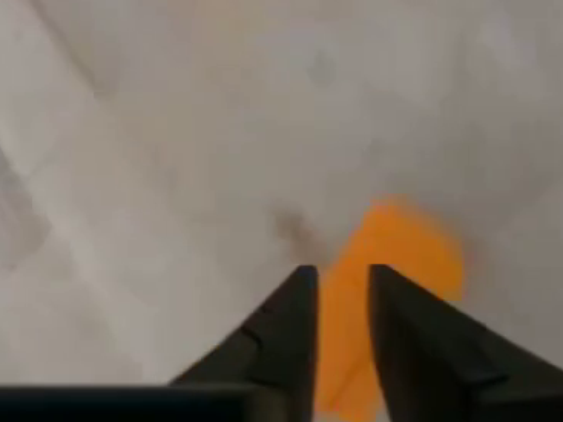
When point 531,295 and point 284,367 are compared by camera distance, the farther is point 531,295.
When point 169,227 and point 493,85 are compared by camera distance, the farther is point 169,227.
When point 312,63 and point 82,80 are compared by camera distance, the farther is point 82,80.
In the real scene, point 82,80 and point 169,227 are separated by 6.1 centimeters, point to point.
Along the camera's viewing axis, point 378,141 is 13.4 centimeters out.
Measured point to point, point 378,141 and point 312,63 are 3.0 centimeters apart.
In the real scene, point 284,367 and point 493,85 are separated by 9.5 centimeters, point to point.
